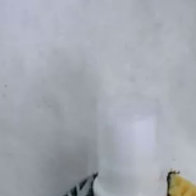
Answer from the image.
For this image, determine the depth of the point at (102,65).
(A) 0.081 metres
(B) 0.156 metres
B
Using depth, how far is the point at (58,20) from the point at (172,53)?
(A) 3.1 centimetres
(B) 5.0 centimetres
B
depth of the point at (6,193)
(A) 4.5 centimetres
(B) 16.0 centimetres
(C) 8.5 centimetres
B
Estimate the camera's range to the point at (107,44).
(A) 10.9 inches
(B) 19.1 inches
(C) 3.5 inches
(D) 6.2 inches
D
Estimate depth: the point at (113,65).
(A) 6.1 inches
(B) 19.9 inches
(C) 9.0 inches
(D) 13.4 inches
A
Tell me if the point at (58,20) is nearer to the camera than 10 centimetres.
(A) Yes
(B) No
B
